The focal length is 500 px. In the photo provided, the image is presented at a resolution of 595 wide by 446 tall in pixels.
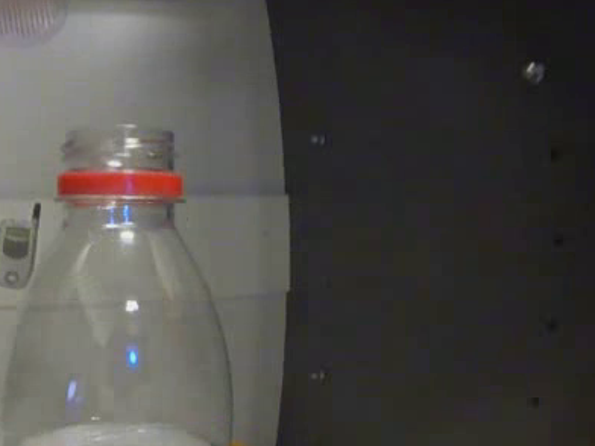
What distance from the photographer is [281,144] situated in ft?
1.13

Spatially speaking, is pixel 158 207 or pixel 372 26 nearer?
pixel 158 207

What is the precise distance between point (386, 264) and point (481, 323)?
71mm

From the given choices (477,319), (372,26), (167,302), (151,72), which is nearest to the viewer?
(167,302)

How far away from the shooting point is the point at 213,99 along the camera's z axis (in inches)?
12.69

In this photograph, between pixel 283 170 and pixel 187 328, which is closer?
pixel 187 328

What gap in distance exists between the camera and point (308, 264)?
314 millimetres

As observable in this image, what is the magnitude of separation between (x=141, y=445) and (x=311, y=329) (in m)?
0.22

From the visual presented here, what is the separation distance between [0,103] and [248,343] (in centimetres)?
24.4

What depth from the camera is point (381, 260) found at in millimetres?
247

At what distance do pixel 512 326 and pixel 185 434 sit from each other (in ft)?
0.42

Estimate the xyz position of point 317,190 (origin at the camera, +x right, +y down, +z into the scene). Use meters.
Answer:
(0.013, -0.023, 0.303)

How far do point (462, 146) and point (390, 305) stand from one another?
94 millimetres

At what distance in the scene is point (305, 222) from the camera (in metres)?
0.32

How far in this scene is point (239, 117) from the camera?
33.1 centimetres

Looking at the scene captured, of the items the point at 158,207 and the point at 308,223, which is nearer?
the point at 158,207

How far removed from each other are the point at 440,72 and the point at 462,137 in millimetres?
34

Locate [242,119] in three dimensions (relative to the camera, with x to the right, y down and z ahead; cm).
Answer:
(-3.6, -8.2, 33.2)

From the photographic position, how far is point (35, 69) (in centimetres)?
26.4

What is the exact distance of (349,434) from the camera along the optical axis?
0.848ft

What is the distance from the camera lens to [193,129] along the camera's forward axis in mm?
313

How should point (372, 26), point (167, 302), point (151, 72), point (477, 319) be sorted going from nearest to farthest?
point (167, 302) < point (477, 319) < point (372, 26) < point (151, 72)

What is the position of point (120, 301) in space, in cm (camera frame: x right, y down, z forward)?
(-3.6, 1.9, 9.5)
